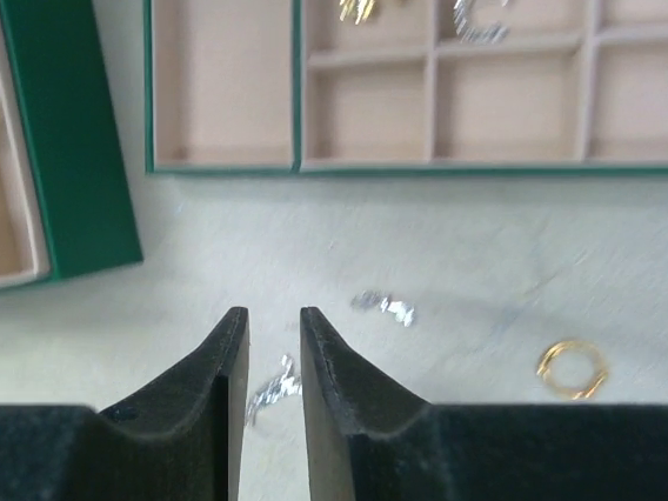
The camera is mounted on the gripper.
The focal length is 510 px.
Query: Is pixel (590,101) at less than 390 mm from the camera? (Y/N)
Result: Y
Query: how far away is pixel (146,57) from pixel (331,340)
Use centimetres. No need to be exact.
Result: 16 cm
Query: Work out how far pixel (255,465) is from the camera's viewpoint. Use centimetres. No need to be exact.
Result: 24 cm
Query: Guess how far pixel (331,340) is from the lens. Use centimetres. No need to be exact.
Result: 11 cm
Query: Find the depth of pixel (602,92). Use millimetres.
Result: 189 mm
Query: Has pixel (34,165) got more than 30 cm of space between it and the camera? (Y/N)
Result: N
